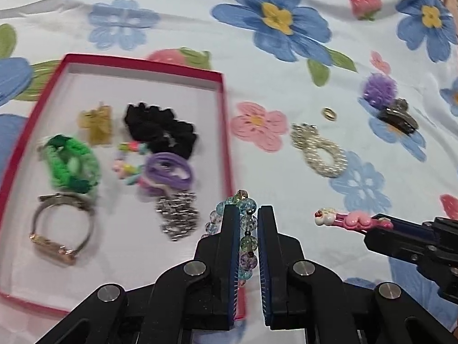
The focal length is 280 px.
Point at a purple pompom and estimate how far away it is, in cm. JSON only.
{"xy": [379, 91], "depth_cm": 51.0}
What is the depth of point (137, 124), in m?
0.272
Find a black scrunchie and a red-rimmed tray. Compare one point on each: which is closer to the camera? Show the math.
Black scrunchie: at (155, 126), depth ≈ 27.6 cm
Red-rimmed tray: at (129, 251), depth ≈ 21.0 cm
Compare the depths: 21.0 < 27.6
Closer to the camera: red-rimmed tray
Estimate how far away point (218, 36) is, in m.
0.430
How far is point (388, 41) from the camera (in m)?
0.675
